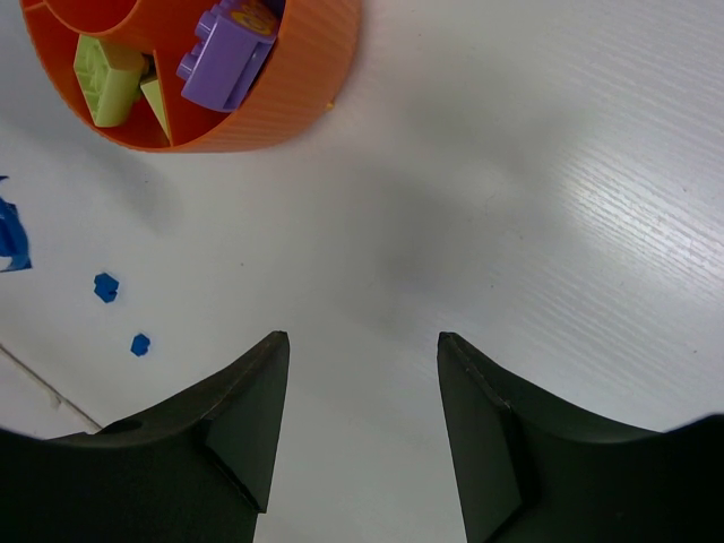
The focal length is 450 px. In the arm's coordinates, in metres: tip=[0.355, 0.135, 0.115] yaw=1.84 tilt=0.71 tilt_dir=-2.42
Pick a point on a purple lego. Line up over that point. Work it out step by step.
Purple lego: pixel (225, 57)
Going straight down, the gripper lands at: (440, 266)
Error right in the image ≈ -0.054 m
Error up in the image ≈ 0.095 m
Image right, in the arm's axes = (cos(yaw), sin(yaw)) = (cos(1.84), sin(1.84)) = (-0.266, 0.964)
Image up, in the arm's axes = (-sin(yaw), cos(yaw)) = (-0.964, -0.266)
Move = error right * image right + error up * image up = -0.054 * (-0.266, 0.964) + 0.095 * (-0.964, -0.266) = (-0.077, -0.077) m
Goal = tip + move = (0.355, 0.135) + (-0.077, -0.077) = (0.278, 0.058) m
Length of the move = sqrt((-0.077)^2 + (-0.077)^2) = 0.109 m
Lined up before the move (within 0.02 m)? 0.109 >= 0.02, so no
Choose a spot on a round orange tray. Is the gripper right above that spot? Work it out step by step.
Round orange tray: pixel (289, 96)
Going straight down, the gripper lands at: (440, 266)
Error right in the image ≈ -0.058 m
Error up in the image ≈ 0.088 m
Image right, in the arm's axes = (cos(yaw), sin(yaw)) = (cos(1.84), sin(1.84)) = (-0.266, 0.964)
Image up, in the arm's axes = (-sin(yaw), cos(yaw)) = (-0.964, -0.266)
Move = error right * image right + error up * image up = -0.058 * (-0.266, 0.964) + 0.088 * (-0.964, -0.266) = (-0.069, -0.079) m
Goal = tip + move = (0.355, 0.135) + (-0.069, -0.079) = (0.286, 0.056) m
Length of the move = sqrt((-0.069)^2 + (-0.079)^2) = 0.105 m
Lined up (within 0.02 m)? 0.105 >= 0.02, so no
